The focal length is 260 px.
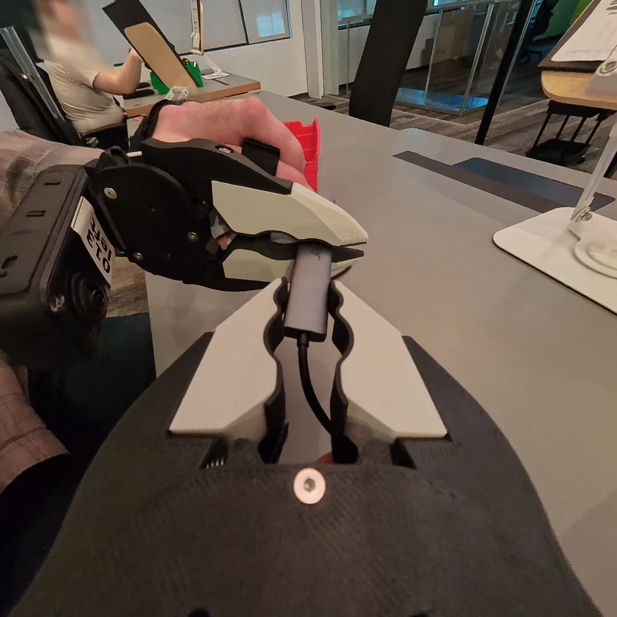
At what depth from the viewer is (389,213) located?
44.2 cm

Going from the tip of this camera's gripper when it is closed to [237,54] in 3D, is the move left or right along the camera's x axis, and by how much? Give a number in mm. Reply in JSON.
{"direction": "left", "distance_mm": 1054}

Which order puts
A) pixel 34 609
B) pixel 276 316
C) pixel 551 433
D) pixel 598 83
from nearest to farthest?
pixel 34 609 → pixel 276 316 → pixel 551 433 → pixel 598 83

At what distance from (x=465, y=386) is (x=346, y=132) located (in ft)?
2.690

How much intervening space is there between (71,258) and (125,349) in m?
0.285

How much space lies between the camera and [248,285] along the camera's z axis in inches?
7.16

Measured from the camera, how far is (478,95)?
321.9 cm

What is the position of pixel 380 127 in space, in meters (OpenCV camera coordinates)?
(0.221, -0.555, 0.791)

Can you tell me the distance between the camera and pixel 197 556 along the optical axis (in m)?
0.041

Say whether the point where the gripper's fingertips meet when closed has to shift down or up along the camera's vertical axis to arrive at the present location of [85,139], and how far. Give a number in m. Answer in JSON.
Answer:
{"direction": "up", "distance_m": 1.021}

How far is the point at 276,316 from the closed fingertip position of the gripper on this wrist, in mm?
55

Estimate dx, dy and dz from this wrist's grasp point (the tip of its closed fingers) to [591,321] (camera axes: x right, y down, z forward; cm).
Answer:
(28.7, 2.8, 11.0)

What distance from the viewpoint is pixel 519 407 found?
0.215 meters

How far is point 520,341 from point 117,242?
0.346m

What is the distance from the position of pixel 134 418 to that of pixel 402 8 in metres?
1.444

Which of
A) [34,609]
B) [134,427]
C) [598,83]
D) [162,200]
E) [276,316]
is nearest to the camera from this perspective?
[34,609]

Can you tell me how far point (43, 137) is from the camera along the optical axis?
1494 millimetres

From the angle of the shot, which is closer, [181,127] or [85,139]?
[181,127]

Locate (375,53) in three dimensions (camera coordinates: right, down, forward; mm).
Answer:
(281, -1064, 1081)

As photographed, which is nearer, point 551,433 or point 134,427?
point 134,427

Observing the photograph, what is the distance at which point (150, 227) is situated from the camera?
0.486ft

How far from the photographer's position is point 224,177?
13.0 cm

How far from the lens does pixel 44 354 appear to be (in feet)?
0.320

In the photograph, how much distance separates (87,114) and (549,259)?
2.244m

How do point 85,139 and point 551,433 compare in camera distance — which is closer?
point 551,433

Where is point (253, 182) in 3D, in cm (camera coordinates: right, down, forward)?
(-2.8, -6.4, 13.1)

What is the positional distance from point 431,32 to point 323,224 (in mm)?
6259
